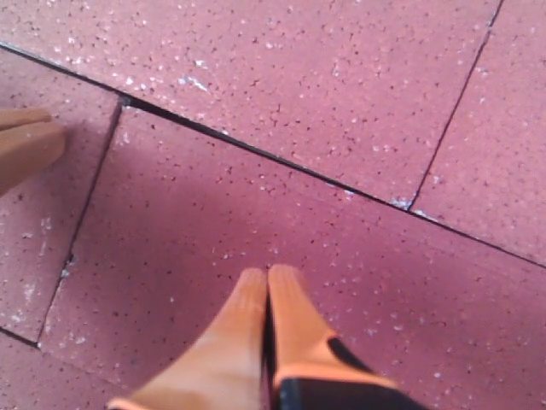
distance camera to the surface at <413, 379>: 0.176 metres
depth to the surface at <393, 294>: 0.175 metres
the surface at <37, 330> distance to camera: 0.194 metres
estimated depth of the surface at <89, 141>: 0.186 metres
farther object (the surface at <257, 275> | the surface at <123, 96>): the surface at <123, 96>
